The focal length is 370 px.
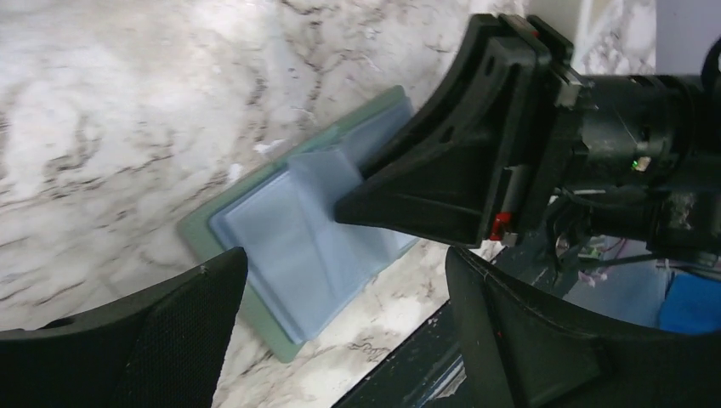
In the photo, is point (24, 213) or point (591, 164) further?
point (591, 164)

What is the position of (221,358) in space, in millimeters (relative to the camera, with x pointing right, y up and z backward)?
(-47, -49, -120)

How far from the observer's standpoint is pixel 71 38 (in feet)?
0.468

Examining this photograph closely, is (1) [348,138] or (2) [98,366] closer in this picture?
(2) [98,366]

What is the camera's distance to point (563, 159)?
15.1cm

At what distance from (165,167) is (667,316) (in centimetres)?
92.4

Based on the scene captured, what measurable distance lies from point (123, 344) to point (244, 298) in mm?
131

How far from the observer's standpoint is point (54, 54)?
0.140 m

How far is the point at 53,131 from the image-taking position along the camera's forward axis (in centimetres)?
14.3

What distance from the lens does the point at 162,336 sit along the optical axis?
8.4 centimetres

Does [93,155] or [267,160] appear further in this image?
[267,160]

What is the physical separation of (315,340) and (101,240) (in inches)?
5.22

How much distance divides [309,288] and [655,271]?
2.459ft

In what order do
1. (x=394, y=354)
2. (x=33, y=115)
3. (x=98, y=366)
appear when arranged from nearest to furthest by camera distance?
(x=98, y=366) < (x=33, y=115) < (x=394, y=354)

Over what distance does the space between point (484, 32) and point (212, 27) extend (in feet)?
0.414

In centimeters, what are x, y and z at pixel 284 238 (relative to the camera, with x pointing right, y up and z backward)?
(-4.3, -1.6, -20.1)

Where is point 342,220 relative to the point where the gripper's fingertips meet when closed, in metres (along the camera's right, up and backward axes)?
(-0.005, 0.012, -0.058)

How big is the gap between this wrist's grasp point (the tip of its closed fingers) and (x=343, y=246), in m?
0.076

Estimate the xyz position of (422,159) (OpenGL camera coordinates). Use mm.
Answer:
(28, 23, -174)

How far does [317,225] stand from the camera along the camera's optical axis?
8.30 inches

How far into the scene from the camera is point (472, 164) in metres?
0.168

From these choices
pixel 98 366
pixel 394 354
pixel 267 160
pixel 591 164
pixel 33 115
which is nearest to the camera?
pixel 98 366

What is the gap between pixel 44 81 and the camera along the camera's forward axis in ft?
0.457

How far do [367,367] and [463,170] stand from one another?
0.168 meters

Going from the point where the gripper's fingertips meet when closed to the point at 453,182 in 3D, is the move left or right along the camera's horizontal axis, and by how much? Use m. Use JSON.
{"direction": "right", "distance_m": 0.050}

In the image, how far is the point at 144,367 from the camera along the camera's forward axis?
7.7 centimetres

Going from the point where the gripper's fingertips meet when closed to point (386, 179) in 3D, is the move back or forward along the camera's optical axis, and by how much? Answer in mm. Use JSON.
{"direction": "forward", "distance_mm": 38}
